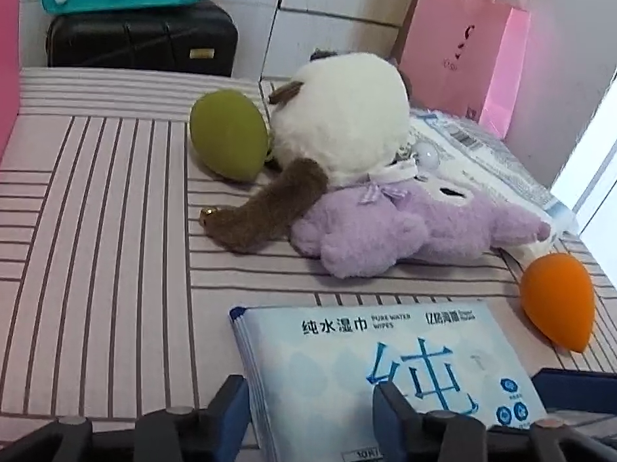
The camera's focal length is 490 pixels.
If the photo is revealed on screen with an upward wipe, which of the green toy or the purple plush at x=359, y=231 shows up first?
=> the purple plush
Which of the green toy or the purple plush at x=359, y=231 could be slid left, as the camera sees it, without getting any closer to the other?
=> the green toy
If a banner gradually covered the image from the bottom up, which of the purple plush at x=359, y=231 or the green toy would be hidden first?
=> the purple plush
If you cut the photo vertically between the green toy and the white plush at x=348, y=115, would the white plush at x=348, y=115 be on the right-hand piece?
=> yes
